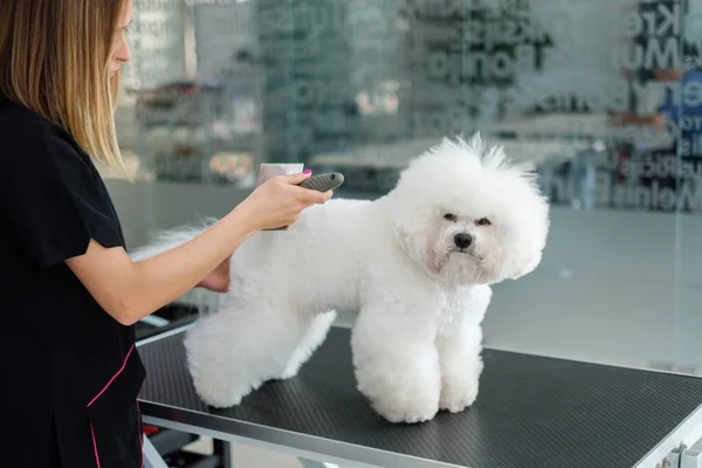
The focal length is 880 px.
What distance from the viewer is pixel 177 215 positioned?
207 inches

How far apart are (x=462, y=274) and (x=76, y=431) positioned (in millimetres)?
665

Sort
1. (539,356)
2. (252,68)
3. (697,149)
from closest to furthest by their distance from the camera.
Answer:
(539,356) < (697,149) < (252,68)

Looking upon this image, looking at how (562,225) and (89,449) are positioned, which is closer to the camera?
(89,449)

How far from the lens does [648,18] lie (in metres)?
3.63

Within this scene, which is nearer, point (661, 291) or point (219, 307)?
point (219, 307)

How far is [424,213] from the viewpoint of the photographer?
149 centimetres

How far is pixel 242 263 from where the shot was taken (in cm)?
171

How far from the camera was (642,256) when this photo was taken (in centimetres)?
380

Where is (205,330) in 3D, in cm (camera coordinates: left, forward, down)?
(29, 173, 19)

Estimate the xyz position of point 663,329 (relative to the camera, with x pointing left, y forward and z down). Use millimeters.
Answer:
(-1332, 3750, 406)

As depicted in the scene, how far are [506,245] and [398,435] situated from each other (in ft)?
1.26

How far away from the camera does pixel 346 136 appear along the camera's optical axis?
4664 mm

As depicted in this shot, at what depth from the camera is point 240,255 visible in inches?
67.8

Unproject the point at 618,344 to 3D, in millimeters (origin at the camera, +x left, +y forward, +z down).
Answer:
(-1156, 3812, 478)

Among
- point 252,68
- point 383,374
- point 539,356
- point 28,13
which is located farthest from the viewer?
point 252,68

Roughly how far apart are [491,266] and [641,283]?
258 cm

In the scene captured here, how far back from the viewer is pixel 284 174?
57.7 inches

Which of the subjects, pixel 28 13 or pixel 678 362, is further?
pixel 678 362

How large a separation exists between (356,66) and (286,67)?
0.45m

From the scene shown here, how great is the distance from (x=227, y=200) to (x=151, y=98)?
0.85 meters

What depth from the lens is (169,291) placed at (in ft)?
3.95

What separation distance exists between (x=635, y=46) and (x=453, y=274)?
8.42ft
